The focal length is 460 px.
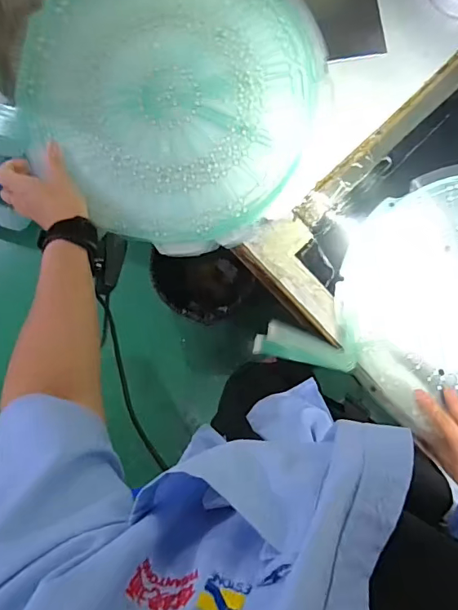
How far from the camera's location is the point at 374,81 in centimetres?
58.1

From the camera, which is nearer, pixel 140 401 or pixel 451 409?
pixel 451 409

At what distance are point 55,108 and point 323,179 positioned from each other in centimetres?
33.8

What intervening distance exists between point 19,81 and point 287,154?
33.2 centimetres

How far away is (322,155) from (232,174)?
118 mm

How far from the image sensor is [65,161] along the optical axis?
559 millimetres

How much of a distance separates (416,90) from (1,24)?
1.733ft

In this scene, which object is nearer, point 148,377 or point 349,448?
point 349,448

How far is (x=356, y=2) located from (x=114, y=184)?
39.5 centimetres

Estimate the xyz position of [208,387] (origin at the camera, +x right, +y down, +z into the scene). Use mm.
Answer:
(-60, 250, 1376)

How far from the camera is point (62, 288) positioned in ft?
1.527

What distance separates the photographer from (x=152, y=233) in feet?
1.853

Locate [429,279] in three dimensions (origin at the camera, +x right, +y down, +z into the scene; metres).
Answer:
(0.253, -0.033, 0.567)

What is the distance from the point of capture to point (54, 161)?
21.39 inches

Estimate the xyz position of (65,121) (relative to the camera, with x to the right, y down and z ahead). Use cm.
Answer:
(-19.7, -22.1, 56.0)

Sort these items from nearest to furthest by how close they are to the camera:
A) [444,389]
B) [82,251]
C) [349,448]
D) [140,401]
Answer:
[349,448]
[82,251]
[444,389]
[140,401]

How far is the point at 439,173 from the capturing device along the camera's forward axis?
22.27 inches

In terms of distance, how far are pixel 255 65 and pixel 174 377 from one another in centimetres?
100.0

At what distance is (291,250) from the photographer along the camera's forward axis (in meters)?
0.573

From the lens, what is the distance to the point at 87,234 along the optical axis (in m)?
0.512

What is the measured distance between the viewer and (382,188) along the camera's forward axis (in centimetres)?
56.9

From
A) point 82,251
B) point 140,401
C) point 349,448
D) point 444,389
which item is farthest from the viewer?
point 140,401
